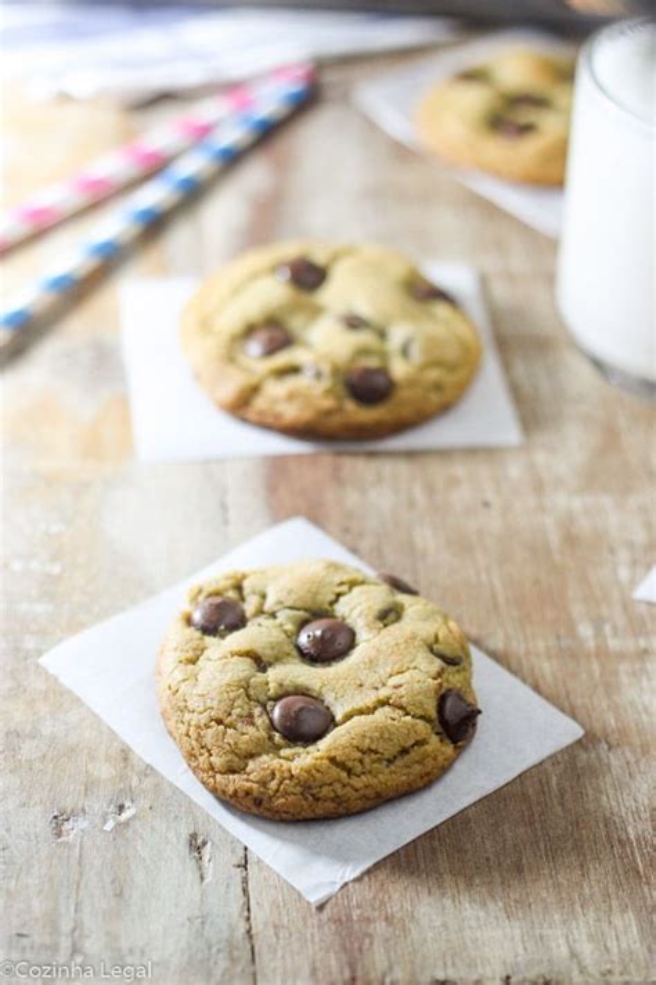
(1) How far is the white parchment paper square at (331,841) away from the chocolate chip at (301,718)?
Solution: 3.1 centimetres
(2) Which object has the greater depth, the chocolate chip at (301,718) or point (598,182)?
Solution: Point (598,182)
(3) How far apart are point (161,661) and the chocolate chip cookie at (316,689) in real space, point to point?
Solution: 4.4 centimetres
(4) How far off is the white parchment paper square at (331,841) from whoever took this picture?
Solution: 50.6 centimetres
(5) What depth would a depth sensor at the camera report for the chocolate chip cookie at (316,689)?
Solution: 52.0 centimetres
